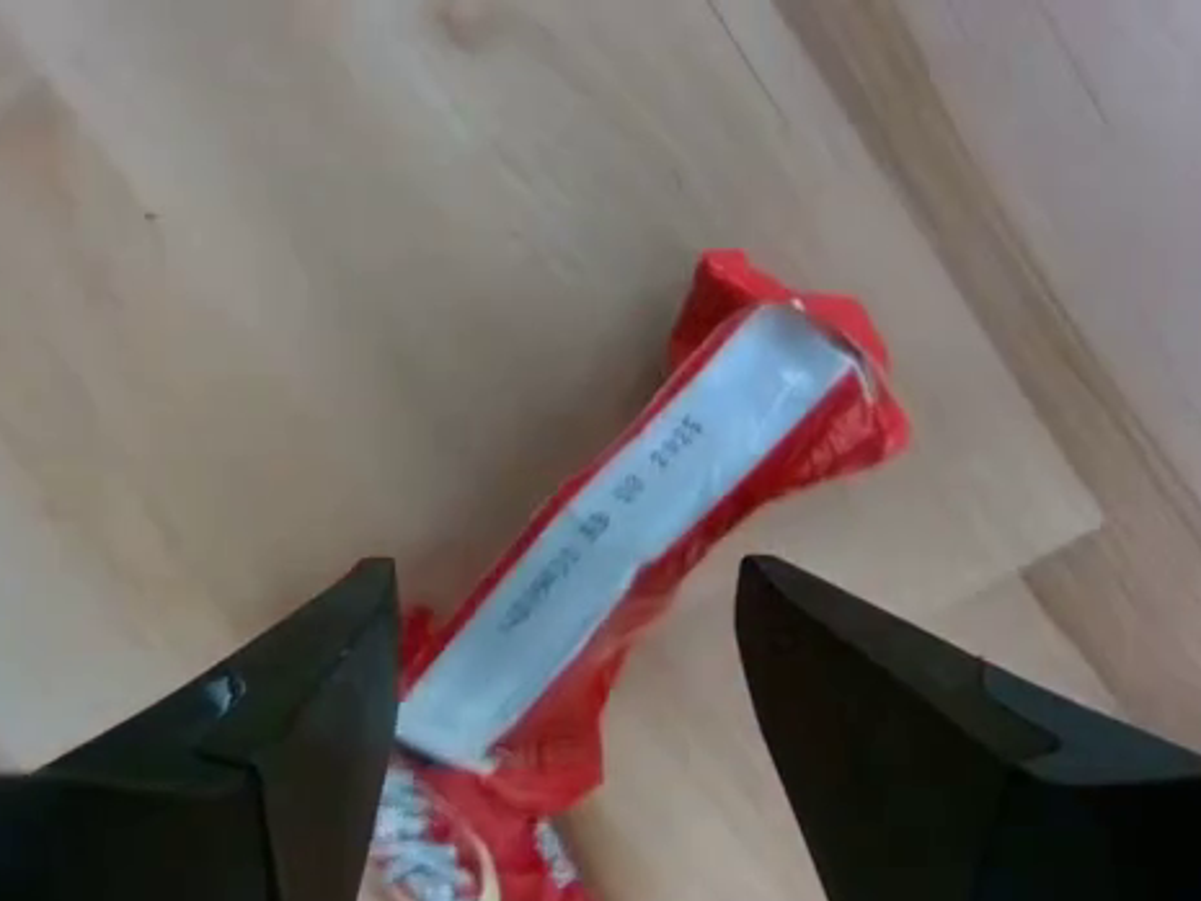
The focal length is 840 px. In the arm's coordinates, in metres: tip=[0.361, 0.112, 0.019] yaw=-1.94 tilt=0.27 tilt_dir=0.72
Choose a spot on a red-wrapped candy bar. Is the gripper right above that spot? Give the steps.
Red-wrapped candy bar: at (652, 553)
Spot straight below the gripper: (593, 601)
Gap right in the image ≈ 0.007 m
Gap up in the image ≈ 0.009 m
Image right, in the arm's axes = (cos(yaw), sin(yaw)) = (cos(-1.94), sin(-1.94)) = (-0.361, -0.933)
Image up, in the arm's axes = (-sin(yaw), cos(yaw)) = (0.933, -0.361)
Move = gap right × image right + gap up × image up = 0.007 × (-0.361, -0.933) + 0.009 × (0.933, -0.361) = (0.006, -0.010) m
New position = tip + move = (0.361, 0.112) + (0.006, -0.010) = (0.367, 0.102) m
Length of the move = √(0.006² + (-0.010)²) = 0.012 m
Lined up (within 0.02 m)? 0.012 < 0.02, so yes
